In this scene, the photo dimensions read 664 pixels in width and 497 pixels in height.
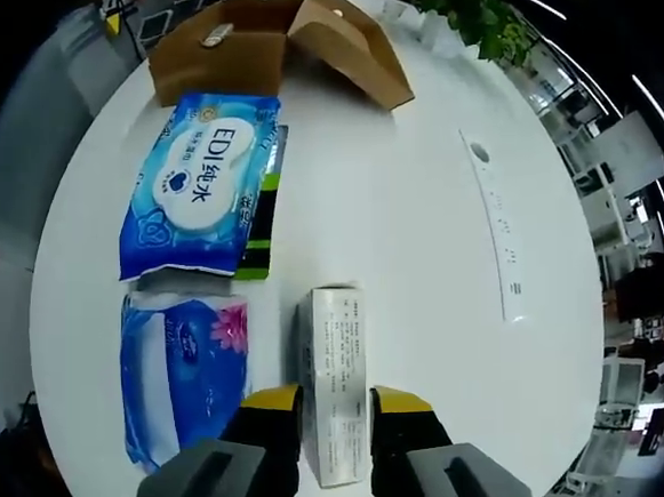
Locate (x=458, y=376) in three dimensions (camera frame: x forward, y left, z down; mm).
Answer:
(187, -124, 121)

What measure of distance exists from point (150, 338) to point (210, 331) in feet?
0.117

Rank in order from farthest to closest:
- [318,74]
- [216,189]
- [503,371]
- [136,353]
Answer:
1. [318,74]
2. [503,371]
3. [216,189]
4. [136,353]

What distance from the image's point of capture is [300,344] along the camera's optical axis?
154 mm

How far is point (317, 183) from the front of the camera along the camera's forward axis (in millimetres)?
215

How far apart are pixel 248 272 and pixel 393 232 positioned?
13.1cm

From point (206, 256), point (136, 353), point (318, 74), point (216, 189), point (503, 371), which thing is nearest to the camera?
point (136, 353)

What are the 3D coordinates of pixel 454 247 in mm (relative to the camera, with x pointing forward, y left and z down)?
(232, -128, -4)

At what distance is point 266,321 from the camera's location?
167 mm

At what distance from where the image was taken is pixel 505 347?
0.211 meters

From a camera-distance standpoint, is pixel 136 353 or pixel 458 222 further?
pixel 458 222

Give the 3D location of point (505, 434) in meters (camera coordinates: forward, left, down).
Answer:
(0.174, -0.221, 0.226)

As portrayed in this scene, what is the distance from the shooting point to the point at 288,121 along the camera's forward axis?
9.24 inches

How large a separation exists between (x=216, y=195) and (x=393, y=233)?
0.502 ft

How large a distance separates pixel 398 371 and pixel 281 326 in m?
0.103

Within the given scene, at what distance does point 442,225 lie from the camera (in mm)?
237

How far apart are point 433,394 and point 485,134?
0.429 m

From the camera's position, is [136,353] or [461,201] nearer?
[136,353]

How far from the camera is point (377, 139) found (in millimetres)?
255

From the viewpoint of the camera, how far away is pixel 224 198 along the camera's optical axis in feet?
0.511

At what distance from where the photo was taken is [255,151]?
6.81 inches

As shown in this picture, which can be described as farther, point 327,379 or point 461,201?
point 461,201

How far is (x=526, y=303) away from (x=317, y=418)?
30.4 centimetres
